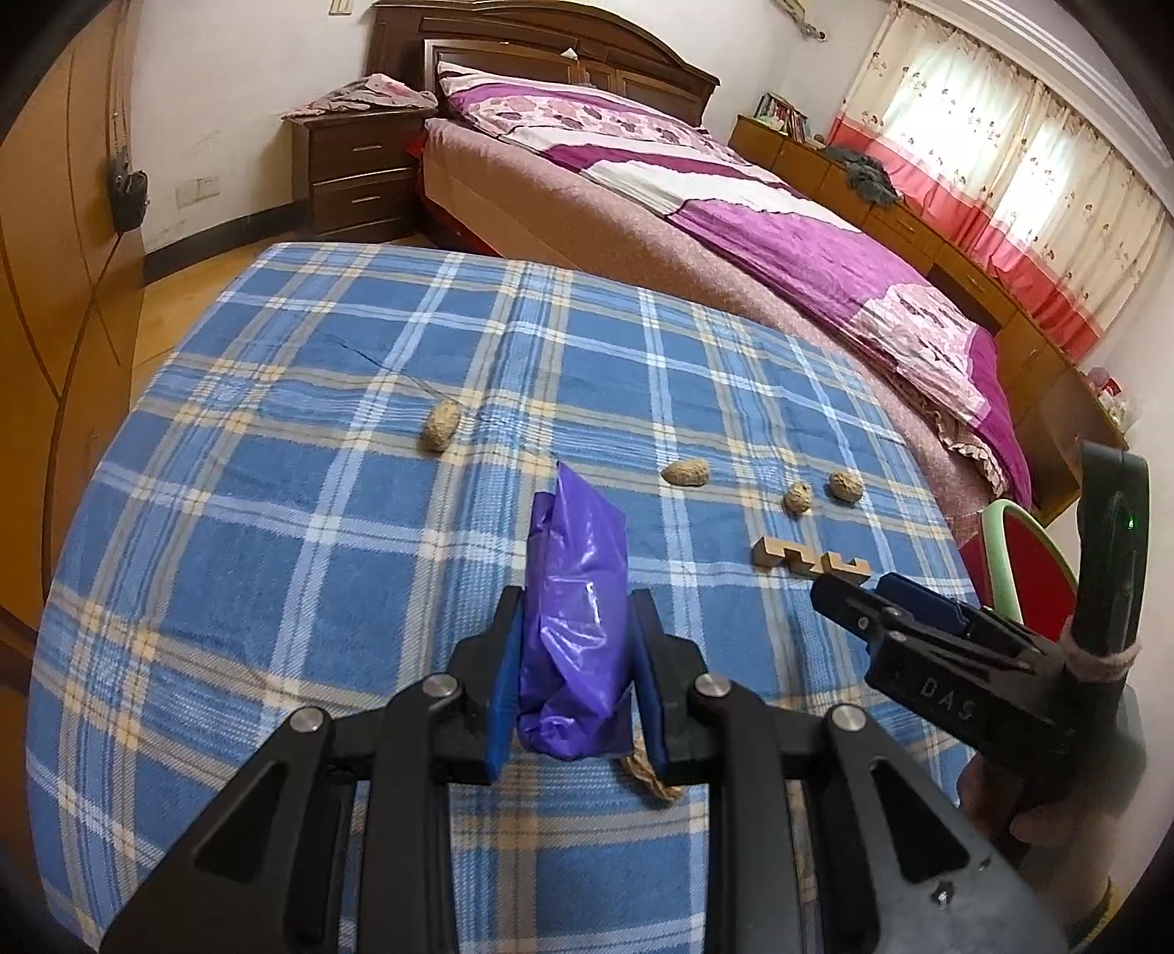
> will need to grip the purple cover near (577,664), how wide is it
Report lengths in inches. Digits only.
1.0
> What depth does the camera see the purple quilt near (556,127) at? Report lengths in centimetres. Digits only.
112.9
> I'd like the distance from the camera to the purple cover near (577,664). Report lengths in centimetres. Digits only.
9.6
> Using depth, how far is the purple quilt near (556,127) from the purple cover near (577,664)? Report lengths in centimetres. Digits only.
159.0
